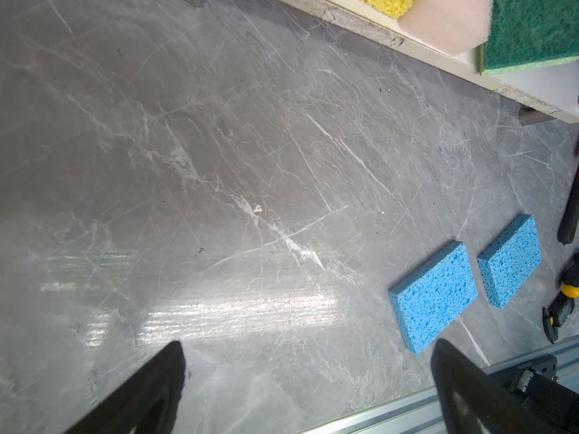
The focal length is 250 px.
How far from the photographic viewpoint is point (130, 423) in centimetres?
7.0

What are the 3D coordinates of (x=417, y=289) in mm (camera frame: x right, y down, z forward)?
(142, 75, 270)

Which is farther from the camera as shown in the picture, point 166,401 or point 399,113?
point 399,113

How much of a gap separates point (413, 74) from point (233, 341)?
1.012 ft

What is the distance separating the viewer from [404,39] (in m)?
0.182

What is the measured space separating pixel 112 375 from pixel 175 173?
0.137 m

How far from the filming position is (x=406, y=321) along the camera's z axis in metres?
0.268

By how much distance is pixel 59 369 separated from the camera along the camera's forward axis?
6.97 inches

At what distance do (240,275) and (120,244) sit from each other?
0.085 meters

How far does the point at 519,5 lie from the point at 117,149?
1.077ft

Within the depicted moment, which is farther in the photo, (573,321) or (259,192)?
(573,321)

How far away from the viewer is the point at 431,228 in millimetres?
292

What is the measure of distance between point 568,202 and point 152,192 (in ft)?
2.093

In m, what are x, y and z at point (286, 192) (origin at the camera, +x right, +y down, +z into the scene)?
(-0.002, -0.020, 0.223)

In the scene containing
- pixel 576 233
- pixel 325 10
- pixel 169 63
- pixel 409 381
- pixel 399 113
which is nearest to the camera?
pixel 325 10

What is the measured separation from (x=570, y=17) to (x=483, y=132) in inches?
5.57

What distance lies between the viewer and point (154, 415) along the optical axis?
0.084m

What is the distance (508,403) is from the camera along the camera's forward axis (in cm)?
6.2

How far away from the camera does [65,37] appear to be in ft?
0.543

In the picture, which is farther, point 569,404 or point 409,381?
point 569,404

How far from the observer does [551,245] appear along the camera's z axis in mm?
402

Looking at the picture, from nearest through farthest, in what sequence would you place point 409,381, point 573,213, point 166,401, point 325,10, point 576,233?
1. point 166,401
2. point 325,10
3. point 409,381
4. point 573,213
5. point 576,233

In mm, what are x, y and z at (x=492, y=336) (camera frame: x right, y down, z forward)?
(299, 164, 352)
